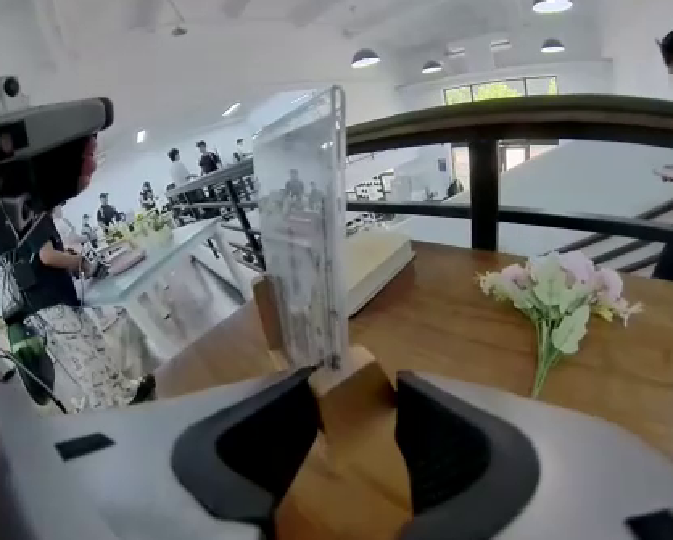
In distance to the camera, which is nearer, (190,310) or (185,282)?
(190,310)

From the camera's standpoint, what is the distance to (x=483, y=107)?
0.337 meters

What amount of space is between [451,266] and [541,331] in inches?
8.33

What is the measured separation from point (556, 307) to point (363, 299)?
0.936 ft

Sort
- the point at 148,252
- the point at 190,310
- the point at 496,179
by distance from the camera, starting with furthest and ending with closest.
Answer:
the point at 190,310 > the point at 148,252 > the point at 496,179

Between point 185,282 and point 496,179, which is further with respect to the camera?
point 185,282

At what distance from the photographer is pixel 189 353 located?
43.8 cm

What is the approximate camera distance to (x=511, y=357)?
0.247m

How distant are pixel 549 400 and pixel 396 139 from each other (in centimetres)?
54.3

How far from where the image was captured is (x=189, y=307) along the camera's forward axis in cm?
222.4

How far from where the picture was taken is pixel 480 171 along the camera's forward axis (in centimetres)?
42.5

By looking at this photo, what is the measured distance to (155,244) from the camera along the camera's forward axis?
4.286ft

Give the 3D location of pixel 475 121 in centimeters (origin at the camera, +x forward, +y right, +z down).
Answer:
(35.9, 25.4, -27.3)

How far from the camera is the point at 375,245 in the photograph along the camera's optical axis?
0.491m

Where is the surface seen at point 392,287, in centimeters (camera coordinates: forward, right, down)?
(43.4, 10.0, 3.3)

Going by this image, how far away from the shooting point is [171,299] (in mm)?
2470

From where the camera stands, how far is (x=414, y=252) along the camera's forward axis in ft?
1.641

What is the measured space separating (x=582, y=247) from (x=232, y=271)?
245.7cm

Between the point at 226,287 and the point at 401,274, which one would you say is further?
the point at 226,287

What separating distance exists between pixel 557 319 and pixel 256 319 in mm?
489

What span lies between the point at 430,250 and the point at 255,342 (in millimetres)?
391

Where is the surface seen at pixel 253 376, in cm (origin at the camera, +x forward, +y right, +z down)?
(35.3, -12.6, 16.1)

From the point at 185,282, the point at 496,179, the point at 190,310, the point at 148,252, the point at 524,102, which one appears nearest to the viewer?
the point at 524,102
